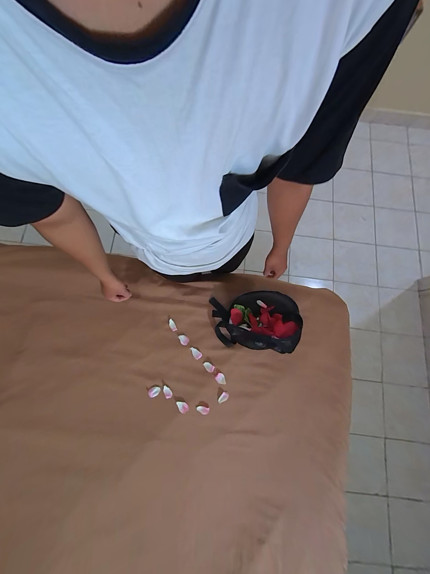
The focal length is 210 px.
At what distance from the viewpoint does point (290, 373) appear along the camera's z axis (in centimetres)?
70.6

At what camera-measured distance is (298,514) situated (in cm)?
62.5

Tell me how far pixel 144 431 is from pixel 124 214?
0.655 m

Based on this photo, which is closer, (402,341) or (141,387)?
(141,387)

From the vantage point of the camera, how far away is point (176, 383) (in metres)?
0.710

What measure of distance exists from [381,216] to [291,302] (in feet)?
4.436

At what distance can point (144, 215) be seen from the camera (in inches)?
10.71

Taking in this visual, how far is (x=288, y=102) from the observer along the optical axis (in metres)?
0.191

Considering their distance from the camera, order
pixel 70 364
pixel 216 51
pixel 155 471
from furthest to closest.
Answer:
1. pixel 70 364
2. pixel 155 471
3. pixel 216 51

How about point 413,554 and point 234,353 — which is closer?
point 234,353

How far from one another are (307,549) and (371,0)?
3.494 feet

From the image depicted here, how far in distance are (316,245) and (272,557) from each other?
1474 mm

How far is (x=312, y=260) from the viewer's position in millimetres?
1438

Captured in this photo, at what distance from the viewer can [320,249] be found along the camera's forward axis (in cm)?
145.0

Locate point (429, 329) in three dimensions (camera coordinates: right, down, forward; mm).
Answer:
(1293, 255, 1253)

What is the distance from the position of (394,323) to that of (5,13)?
1871 mm

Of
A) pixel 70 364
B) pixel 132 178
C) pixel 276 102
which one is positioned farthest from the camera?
pixel 70 364

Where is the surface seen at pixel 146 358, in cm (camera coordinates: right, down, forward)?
(-23.4, 24.6, 71.6)

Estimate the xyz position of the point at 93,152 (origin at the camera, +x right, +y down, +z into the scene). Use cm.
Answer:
(-11.0, -12.2, 18.9)

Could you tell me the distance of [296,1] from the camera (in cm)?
13.8

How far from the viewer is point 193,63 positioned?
15.1 centimetres

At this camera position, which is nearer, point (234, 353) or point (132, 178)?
point (132, 178)

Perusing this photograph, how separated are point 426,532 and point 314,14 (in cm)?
201.6
